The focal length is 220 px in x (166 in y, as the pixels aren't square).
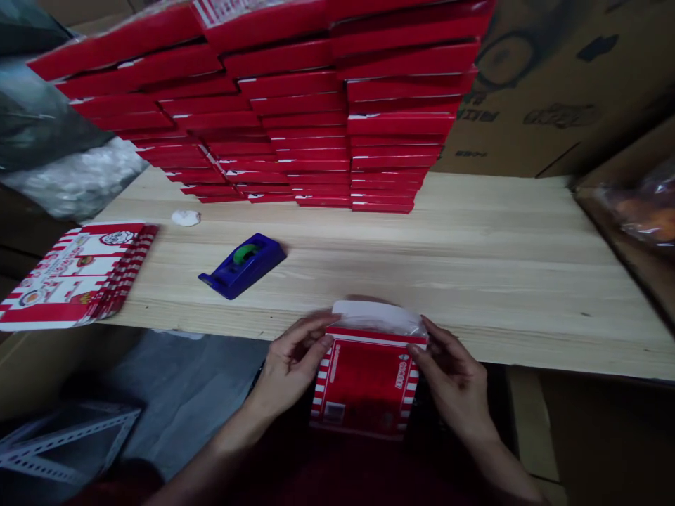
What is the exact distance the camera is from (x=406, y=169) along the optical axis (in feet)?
1.26

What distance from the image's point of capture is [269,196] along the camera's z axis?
21.04 inches

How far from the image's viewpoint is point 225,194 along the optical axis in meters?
0.53

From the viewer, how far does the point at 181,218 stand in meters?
0.50

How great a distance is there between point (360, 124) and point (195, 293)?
0.46 m

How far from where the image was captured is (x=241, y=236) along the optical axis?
1.625 feet

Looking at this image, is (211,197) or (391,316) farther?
(211,197)

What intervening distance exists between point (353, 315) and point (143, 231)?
49.6 centimetres

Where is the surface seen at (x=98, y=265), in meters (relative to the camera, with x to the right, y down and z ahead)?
(-0.435, 0.030, 0.378)

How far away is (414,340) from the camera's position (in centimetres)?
28.8

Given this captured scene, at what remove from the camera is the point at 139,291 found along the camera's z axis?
40.9 cm

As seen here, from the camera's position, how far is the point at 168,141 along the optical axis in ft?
1.24

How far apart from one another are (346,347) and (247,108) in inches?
17.76

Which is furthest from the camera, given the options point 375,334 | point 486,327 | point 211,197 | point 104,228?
point 211,197

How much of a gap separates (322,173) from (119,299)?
1.602 feet

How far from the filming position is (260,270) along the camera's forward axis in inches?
15.73

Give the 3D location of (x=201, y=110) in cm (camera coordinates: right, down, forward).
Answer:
(-19.5, -27.2, 31.1)

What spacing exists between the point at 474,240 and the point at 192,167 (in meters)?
0.61

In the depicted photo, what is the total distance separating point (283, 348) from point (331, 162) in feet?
1.28

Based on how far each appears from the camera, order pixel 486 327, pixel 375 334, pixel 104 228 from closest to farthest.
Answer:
pixel 375 334 < pixel 486 327 < pixel 104 228

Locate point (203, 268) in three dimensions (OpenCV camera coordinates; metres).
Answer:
(-0.278, 0.044, 0.444)

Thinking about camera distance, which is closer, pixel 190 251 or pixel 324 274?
pixel 324 274

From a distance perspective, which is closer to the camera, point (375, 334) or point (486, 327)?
point (375, 334)
